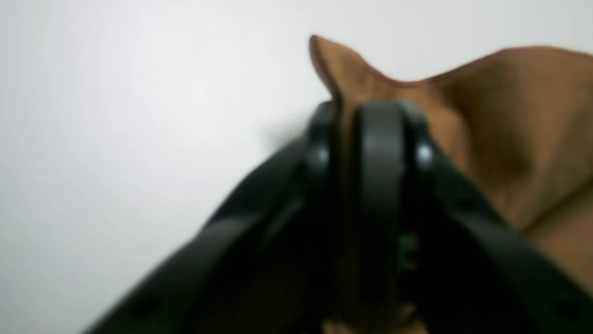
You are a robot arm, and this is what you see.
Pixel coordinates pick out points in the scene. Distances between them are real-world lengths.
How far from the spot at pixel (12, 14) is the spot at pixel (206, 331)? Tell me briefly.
About 111 mm.
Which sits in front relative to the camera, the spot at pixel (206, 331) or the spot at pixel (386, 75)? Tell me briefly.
The spot at pixel (206, 331), I think.
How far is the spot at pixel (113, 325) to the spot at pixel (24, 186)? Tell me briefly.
Roughly 79 mm.
